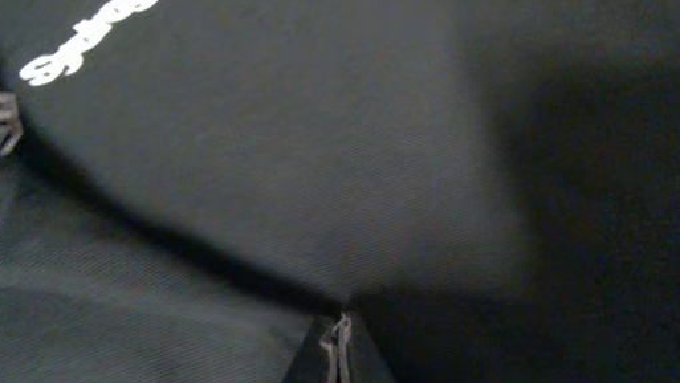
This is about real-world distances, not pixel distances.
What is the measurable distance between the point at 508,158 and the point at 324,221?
0.052m

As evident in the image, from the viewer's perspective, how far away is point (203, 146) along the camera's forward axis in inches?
4.76

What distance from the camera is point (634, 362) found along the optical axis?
0.329ft

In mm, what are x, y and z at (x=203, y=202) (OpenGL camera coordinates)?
(-37, -3, -117)

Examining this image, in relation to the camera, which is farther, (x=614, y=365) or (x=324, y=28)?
(x=324, y=28)

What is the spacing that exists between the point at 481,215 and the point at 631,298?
0.040 meters

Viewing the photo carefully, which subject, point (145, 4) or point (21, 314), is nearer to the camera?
point (21, 314)

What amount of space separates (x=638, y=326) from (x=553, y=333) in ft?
0.066

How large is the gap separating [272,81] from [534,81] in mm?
75

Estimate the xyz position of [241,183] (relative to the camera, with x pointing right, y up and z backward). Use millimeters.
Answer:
(-27, 2, -118)

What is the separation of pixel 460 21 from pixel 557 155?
0.048 meters

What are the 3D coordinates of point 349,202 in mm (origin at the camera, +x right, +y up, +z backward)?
(2, -3, -115)

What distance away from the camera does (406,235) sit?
0.365 feet

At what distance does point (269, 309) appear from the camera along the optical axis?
0.105 metres

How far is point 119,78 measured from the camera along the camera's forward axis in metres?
0.127

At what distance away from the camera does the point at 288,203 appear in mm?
116

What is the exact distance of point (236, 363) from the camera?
0.103m

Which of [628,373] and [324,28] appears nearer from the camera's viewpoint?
[628,373]

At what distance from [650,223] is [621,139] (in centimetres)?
2.3

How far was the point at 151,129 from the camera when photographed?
12.3cm

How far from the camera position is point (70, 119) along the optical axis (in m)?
0.125
